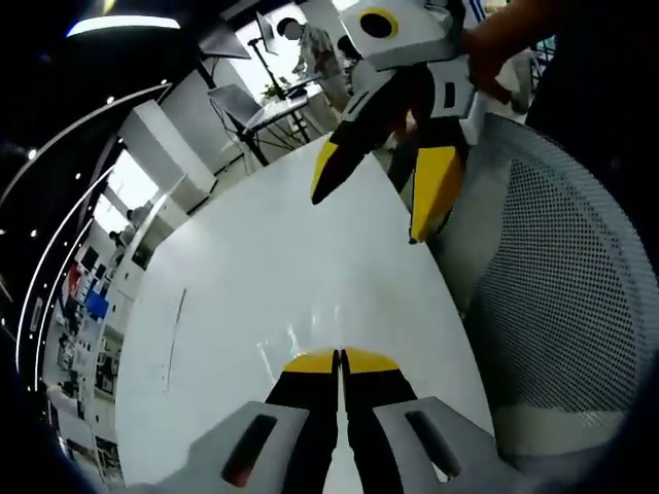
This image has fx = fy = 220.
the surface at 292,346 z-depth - 26.8cm
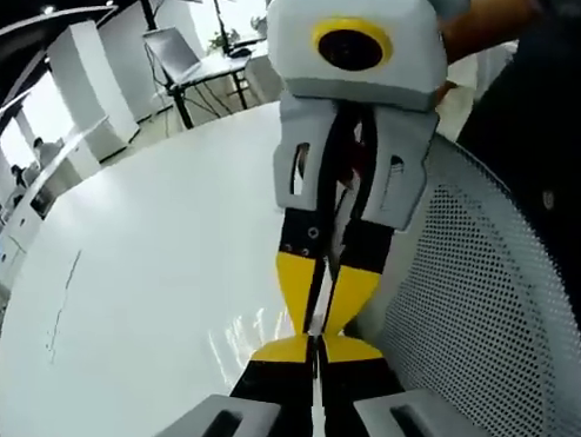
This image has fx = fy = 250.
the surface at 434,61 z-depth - 6.6cm
